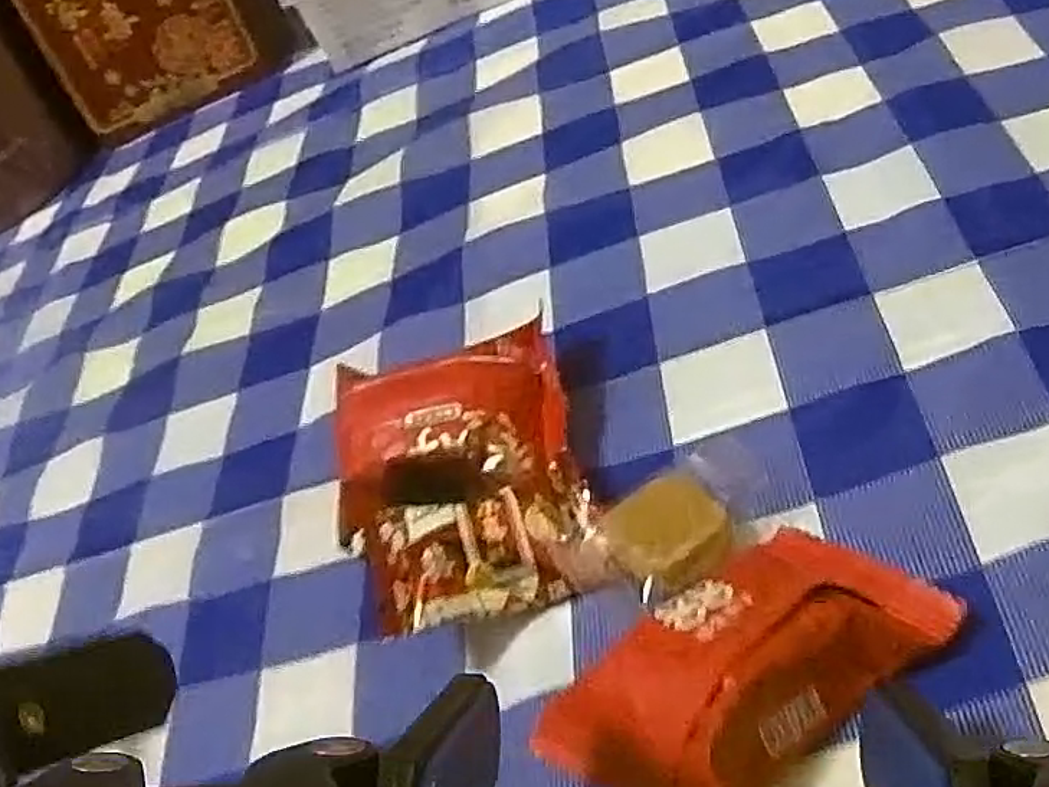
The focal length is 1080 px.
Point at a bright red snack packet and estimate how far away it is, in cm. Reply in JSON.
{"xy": [734, 676], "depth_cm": 17.3}
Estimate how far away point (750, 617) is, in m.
0.180
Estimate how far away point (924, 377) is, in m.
0.237
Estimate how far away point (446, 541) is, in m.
0.224
